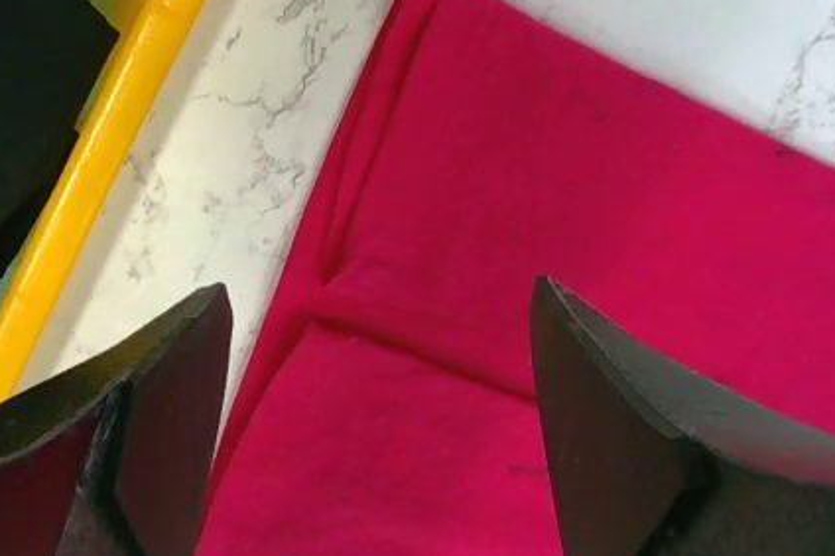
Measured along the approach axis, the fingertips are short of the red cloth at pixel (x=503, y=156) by 10.5cm.
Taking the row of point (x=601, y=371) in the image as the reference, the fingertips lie above it.
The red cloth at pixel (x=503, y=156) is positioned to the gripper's right.
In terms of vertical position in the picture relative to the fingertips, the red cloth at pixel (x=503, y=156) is further up.
